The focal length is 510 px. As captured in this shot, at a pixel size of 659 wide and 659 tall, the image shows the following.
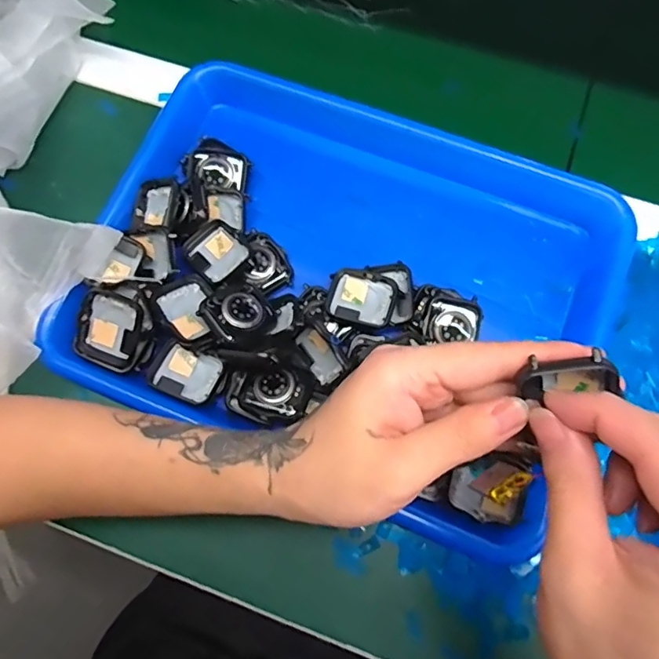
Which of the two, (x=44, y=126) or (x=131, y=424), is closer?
(x=131, y=424)

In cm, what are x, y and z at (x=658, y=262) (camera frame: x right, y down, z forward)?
(22.9, -4.7, 35.3)

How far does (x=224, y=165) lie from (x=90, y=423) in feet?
0.647

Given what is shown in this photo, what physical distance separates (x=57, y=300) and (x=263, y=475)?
0.194 meters

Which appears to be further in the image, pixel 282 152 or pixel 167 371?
pixel 282 152

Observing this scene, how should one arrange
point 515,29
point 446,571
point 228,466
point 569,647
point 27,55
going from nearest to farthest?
point 569,647 → point 228,466 → point 446,571 → point 27,55 → point 515,29

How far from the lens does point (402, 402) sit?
0.676 ft

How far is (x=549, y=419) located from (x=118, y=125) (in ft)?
1.227

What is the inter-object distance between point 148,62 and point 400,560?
0.458 meters

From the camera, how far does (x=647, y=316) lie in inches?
13.49

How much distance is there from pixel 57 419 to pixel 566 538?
236mm

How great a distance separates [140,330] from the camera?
1.037 feet

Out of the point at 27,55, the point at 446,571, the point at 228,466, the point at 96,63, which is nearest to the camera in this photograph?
the point at 228,466

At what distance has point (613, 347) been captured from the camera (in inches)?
13.11

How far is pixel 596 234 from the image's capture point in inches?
13.26

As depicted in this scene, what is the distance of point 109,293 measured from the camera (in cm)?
31.1

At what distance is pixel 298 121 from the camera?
35.7 centimetres

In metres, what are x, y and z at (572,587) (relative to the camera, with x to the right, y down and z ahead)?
(0.083, 0.088, 0.174)

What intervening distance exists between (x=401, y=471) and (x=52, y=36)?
40.2 cm

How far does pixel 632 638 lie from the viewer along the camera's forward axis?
0.517 feet

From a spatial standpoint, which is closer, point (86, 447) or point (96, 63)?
point (86, 447)

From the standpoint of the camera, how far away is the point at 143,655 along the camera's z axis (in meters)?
0.391

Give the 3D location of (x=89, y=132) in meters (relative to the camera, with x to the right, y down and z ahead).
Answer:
(-0.185, -0.151, 0.391)
